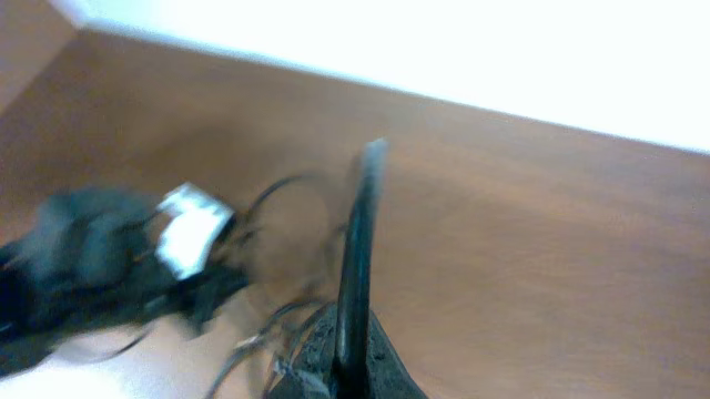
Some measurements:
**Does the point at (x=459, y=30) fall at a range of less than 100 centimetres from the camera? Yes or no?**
Yes

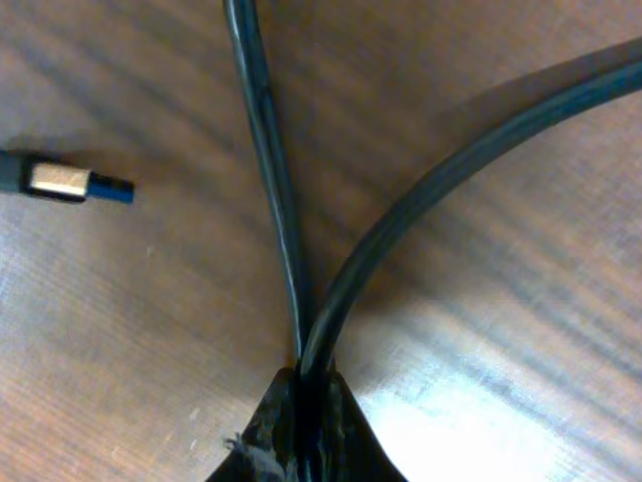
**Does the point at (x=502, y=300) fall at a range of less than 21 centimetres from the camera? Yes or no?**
Yes

